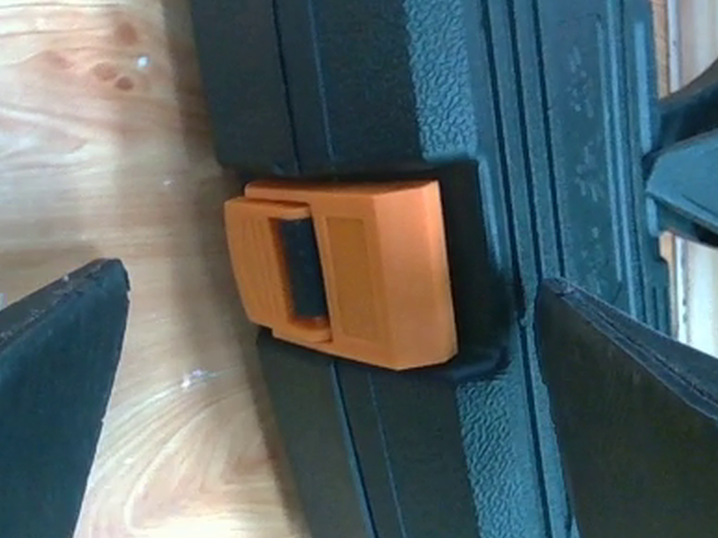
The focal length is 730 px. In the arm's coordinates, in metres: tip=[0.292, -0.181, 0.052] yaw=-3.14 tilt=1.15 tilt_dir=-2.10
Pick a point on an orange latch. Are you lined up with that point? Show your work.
Orange latch: pixel (383, 310)
Going straight down, the gripper lands at: (326, 285)
Gap right in the picture ≈ 0.001 m
Gap up in the picture ≈ -0.003 m
Picture right, in the arm's axes = (cos(yaw), sin(yaw)) = (cos(-3.14), sin(-3.14)) = (-1.000, -0.002)
Picture up, in the arm's axes = (-sin(yaw), cos(yaw)) = (0.002, -1.000)
Move = gap right × picture right + gap up × picture up = 0.001 × (-1.000, -0.002) + (-0.003) × (0.002, -1.000) = (-0.001, 0.003) m
New position = tip + move = (0.292, -0.181) + (-0.001, 0.003) = (0.291, -0.178) m
Length of the move = √((-0.001)² + 0.003²) = 0.003 m
Lined up (within 0.02 m)? 0.003 < 0.02, so yes
